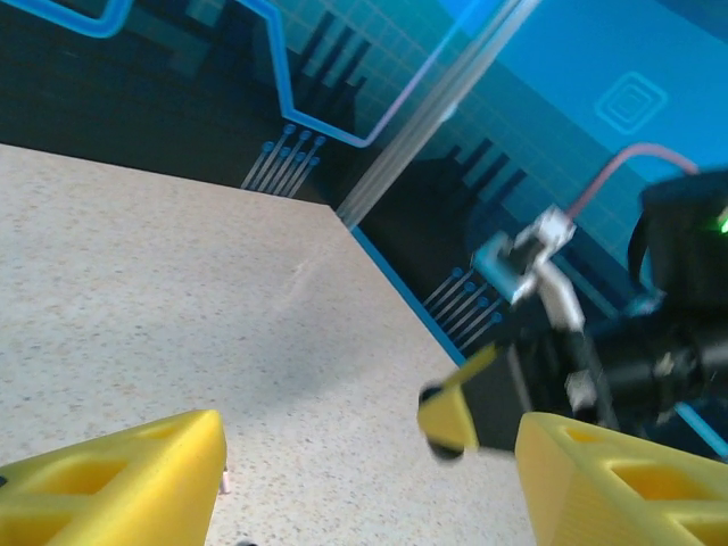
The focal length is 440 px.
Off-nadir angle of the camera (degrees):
66°
